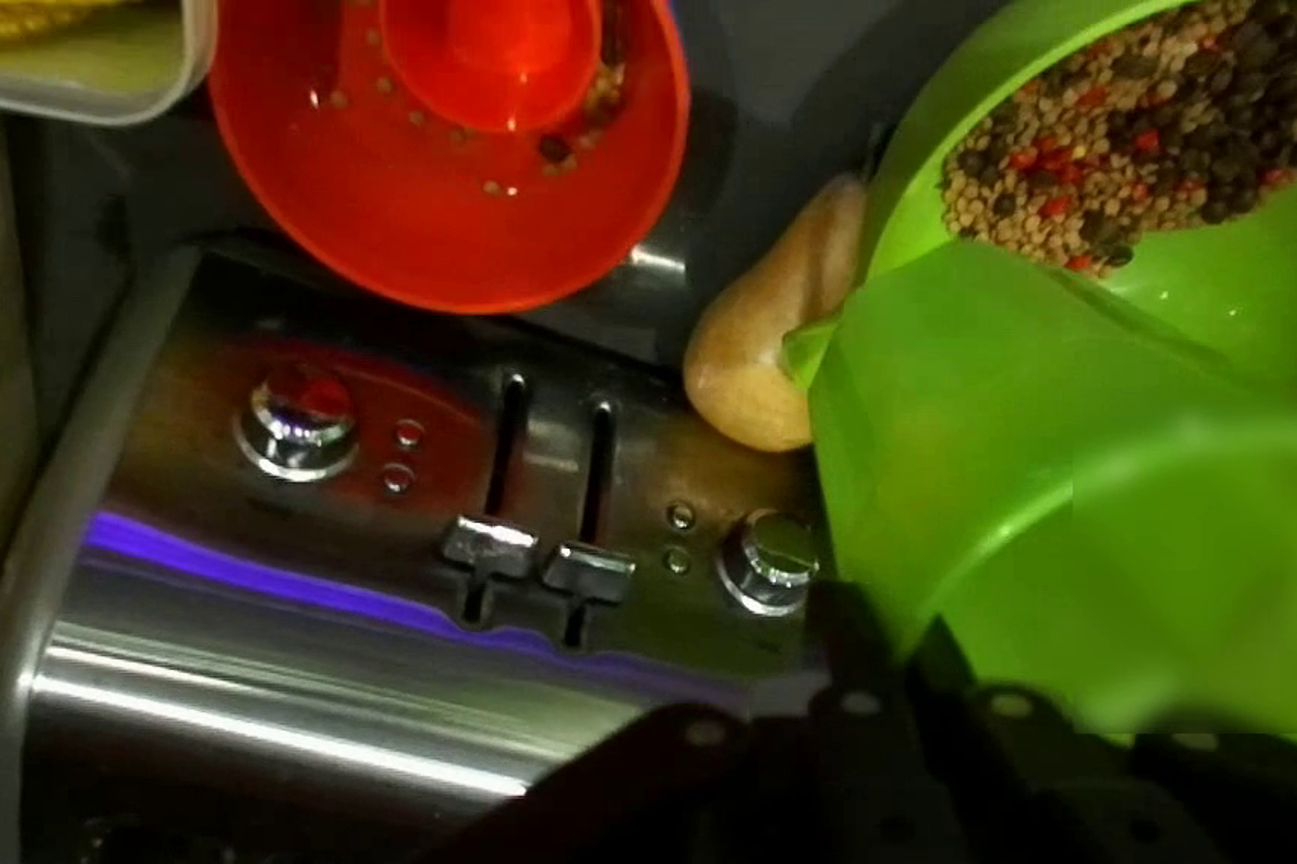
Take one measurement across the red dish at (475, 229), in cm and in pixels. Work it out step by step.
True span ≈ 13.6 cm
Edge pixels: (234, 156), (682, 156)
Span in pixels = 682 - 234 = 448 px
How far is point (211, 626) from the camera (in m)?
0.33
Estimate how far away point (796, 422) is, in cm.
40.5
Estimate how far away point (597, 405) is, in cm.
42.8
